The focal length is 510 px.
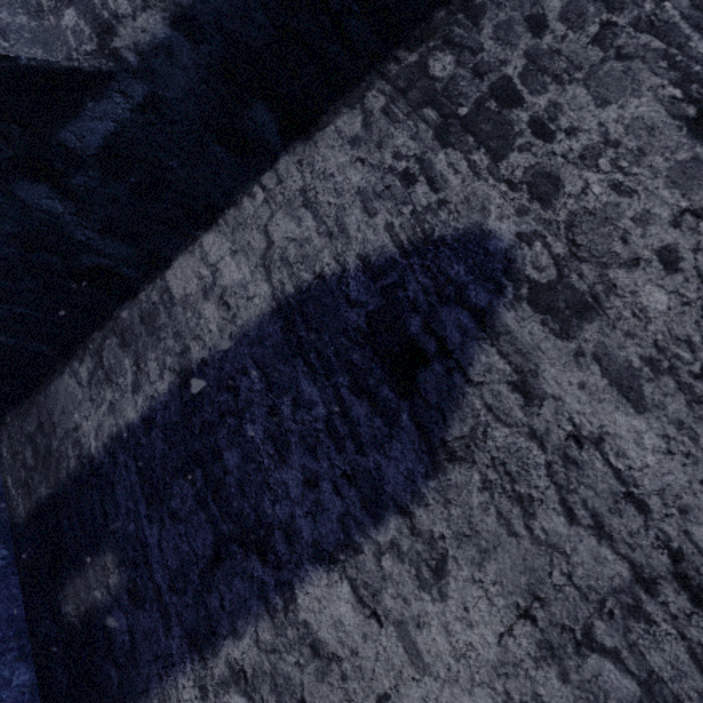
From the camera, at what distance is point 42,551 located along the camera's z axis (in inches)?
129

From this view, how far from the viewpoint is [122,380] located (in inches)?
129

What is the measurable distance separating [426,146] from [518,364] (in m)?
1.22

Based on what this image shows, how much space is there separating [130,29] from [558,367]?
2265 millimetres

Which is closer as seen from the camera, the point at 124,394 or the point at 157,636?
the point at 157,636

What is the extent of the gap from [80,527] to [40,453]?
0.65 meters

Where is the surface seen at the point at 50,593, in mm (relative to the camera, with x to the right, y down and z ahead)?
(-1668, 1359, 3147)

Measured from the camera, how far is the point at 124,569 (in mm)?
2901

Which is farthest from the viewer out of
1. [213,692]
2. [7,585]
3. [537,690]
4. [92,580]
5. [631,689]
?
[7,585]

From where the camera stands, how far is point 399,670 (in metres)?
2.03

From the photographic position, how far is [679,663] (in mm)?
1557

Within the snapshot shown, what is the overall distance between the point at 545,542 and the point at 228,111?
252cm

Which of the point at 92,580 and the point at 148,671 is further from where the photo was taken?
the point at 92,580

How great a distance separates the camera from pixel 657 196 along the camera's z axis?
1.90m

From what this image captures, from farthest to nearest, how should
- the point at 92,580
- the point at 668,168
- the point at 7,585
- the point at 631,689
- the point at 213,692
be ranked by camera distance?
the point at 7,585 → the point at 92,580 → the point at 213,692 → the point at 668,168 → the point at 631,689

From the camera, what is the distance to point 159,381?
3106mm

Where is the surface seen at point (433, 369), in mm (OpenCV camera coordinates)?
(370, 76, 2235)

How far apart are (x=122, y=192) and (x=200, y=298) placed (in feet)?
2.20

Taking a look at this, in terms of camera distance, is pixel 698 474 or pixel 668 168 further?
pixel 668 168

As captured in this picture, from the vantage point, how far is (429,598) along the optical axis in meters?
2.02

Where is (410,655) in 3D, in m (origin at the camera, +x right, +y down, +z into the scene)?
(0.24, 1.19, 2.01)

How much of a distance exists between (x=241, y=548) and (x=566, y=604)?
1498 mm

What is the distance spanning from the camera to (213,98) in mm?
2628
